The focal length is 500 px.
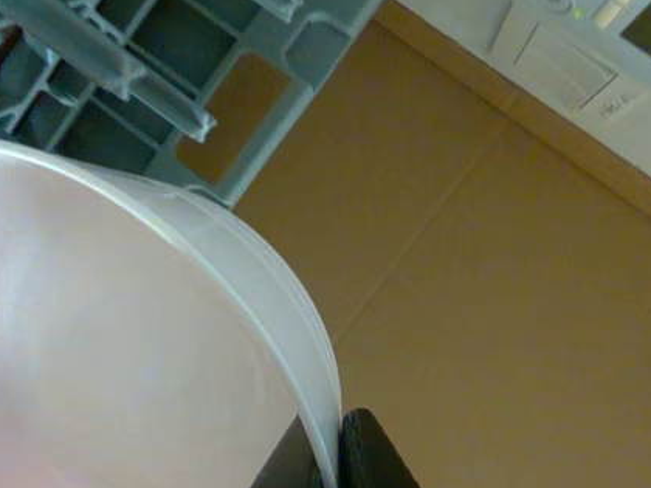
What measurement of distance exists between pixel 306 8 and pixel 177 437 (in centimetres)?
18.4

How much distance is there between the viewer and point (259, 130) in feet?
0.748

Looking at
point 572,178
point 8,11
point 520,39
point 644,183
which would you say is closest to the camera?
point 8,11

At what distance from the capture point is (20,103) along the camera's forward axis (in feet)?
0.669

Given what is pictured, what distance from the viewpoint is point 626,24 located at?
0.699 feet

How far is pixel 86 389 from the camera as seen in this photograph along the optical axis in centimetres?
13.8

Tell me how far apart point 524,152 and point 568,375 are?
0.170 meters

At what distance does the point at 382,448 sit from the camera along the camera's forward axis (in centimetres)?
7.3

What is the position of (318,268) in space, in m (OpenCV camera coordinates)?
(-0.005, 0.019, 0.389)

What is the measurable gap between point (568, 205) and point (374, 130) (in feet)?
0.514

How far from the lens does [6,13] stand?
0.133m

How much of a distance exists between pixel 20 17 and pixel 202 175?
108 millimetres

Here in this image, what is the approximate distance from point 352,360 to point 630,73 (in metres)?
0.256

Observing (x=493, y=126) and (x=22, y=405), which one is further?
(x=493, y=126)

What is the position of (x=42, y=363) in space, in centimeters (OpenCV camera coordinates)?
(-7.6, 3.2, 13.6)

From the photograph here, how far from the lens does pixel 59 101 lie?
0.224 meters

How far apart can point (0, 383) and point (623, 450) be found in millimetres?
397

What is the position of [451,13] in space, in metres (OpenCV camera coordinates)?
(0.083, -0.152, 0.329)

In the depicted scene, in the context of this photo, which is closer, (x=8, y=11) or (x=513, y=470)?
(x=8, y=11)

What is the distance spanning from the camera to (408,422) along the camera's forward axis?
0.376 meters

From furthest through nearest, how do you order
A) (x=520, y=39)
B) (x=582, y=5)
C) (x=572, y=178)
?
(x=572, y=178)
(x=520, y=39)
(x=582, y=5)

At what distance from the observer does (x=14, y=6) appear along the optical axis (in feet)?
0.430
